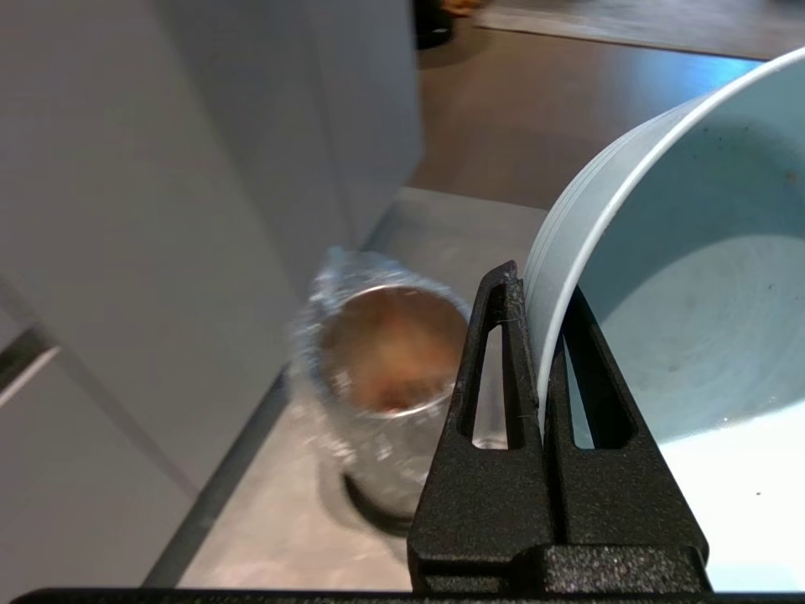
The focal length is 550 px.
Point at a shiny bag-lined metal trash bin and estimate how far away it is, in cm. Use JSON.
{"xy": [379, 368], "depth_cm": 75.4}
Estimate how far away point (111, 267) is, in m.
0.500
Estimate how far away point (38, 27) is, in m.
0.396
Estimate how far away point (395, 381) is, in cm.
78.2
